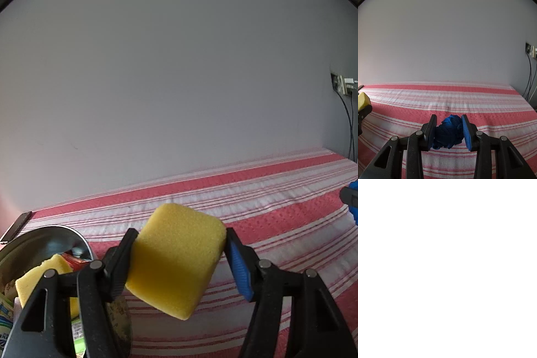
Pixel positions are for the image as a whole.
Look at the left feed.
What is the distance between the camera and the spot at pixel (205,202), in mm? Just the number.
286
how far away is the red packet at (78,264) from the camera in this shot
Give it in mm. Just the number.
156
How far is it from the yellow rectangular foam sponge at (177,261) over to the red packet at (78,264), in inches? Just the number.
6.0
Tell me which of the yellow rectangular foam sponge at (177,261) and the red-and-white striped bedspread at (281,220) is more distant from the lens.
red-and-white striped bedspread
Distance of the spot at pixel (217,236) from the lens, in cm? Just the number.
9.3
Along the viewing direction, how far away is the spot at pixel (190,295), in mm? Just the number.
72
